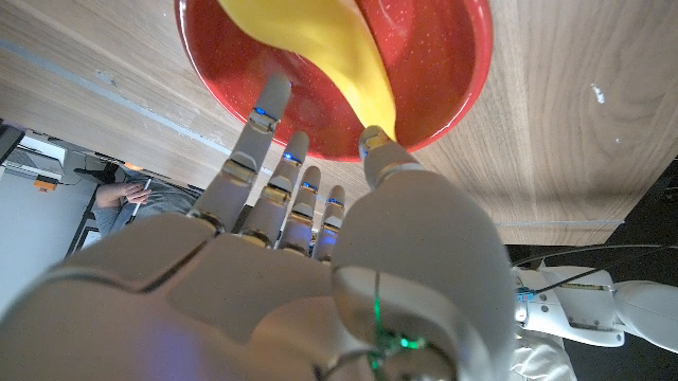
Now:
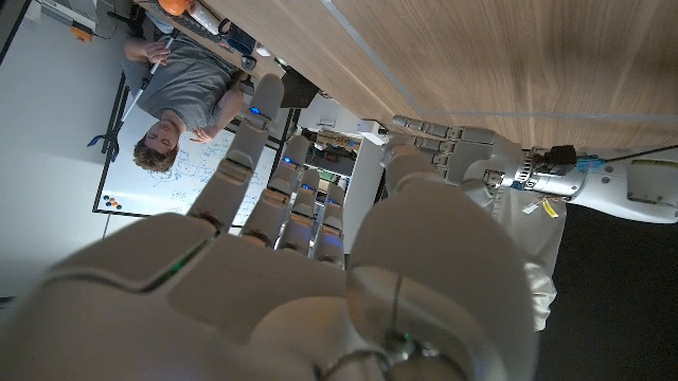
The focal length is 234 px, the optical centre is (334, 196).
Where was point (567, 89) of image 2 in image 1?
[494, 210]
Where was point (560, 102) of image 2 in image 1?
[494, 217]
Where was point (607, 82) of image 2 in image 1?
[523, 205]
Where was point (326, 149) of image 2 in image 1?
hidden
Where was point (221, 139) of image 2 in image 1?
hidden
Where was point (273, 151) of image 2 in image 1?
hidden
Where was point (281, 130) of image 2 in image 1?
hidden
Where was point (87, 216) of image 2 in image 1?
out of view
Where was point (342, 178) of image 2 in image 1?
hidden
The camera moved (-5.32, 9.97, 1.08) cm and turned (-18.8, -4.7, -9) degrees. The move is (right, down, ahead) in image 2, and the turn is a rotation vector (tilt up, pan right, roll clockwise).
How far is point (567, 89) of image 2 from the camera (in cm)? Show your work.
In image 1: (494, 210)
Lens distortion: small, but non-square pixels can throw off triangulation
Estimated depth ~ 39.1 cm
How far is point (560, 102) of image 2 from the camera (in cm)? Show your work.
In image 1: (494, 217)
Lens distortion: small, but non-square pixels can throw off triangulation
Estimated depth ~ 42.6 cm
